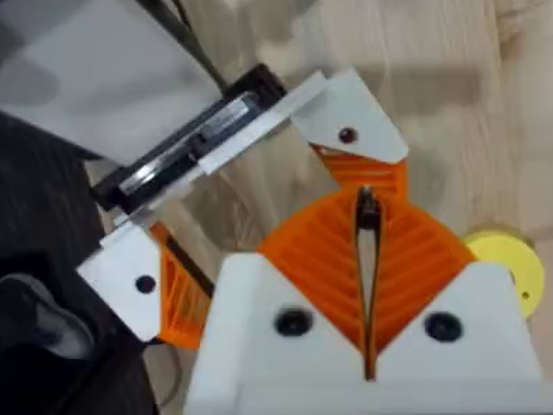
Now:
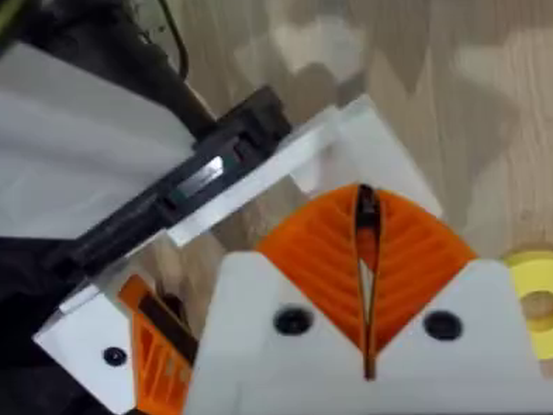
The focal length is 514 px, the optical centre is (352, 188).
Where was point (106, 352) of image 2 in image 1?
[138, 280]
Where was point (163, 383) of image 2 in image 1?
[182, 314]
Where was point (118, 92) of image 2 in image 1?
[173, 36]
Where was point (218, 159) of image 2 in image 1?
[240, 101]
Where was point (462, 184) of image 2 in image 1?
[420, 174]
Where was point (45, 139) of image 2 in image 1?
[134, 52]
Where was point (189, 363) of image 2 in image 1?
[202, 294]
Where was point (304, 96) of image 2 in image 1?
hidden
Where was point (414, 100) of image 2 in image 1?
hidden
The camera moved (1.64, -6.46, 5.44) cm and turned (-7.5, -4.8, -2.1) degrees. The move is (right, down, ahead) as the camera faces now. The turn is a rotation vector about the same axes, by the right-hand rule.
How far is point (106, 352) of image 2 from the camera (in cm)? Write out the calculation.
Same point in image 1: (138, 280)
Lens distortion: small
Without the rotation = (138, 280) rotated by (7.5, 4.8, 2.1) degrees = (188, 203)
Shift in y = 203 - 352 = -149 px
Pixels from centre = 203 - 188 = 15 px
Depth = (focal length · move down - pixels from centre · move ahead) / shift = (514 · (-6.46) - 15 · 5.44) / (-149) = (-3320.44 - 81.6) / (-149) = -3402.04 / (-149) = 22.8 cm
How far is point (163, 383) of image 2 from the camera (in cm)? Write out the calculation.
Same point in image 1: (182, 314)
Lens distortion: small
Without the rotation = (182, 314) rotated by (7.5, 4.8, 2.1) degrees = (229, 237)
Shift in y = 237 - 383 = -146 px
Pixels from centre = 237 - 188 = 49 px
Depth = (focal length · move down - pixels from centre · move ahead) / shift = (514 · (-6.46) - 49 · 5.44) / (-146) = (-3320.44 - 266.56) / (-146) = -3587 / (-146) = 24.6 cm
